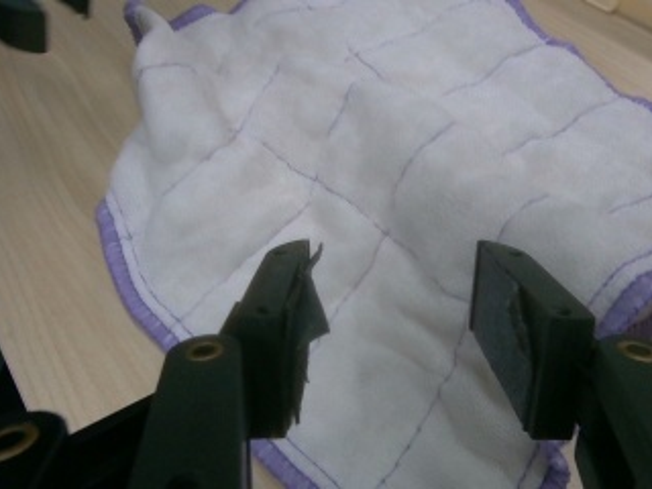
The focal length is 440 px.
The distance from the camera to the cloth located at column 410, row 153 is 157 millimeters.
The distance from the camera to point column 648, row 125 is 179 millimeters.
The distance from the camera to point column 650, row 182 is 167 millimeters.
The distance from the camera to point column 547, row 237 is 109 millimeters.
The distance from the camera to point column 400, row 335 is 153 millimeters.
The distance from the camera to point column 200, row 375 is 62 millimeters.
